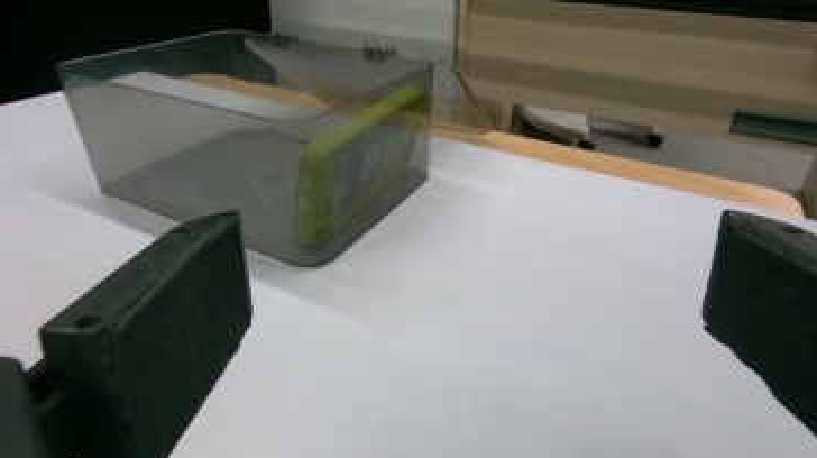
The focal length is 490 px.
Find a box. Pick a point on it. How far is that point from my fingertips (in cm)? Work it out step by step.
Where the fingertips would meet: at (470, 234), depth ≈ 11.2 cm
Box: at (265, 124), depth ≈ 26.1 cm
Forward = object depth − fingertip depth = 26.1 − 11.2 = 14.9 cm
Right of the fingertips ≈ -9.8 cm
Down from the fingertips ≈ -4.8 cm
Distance = √(forward² + right² + down²) = √(14.9² + (-9.8)² + (-4.8)²) = 18.5 cm
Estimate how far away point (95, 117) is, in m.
0.336
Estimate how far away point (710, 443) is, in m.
0.206
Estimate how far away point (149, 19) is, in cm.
144.2
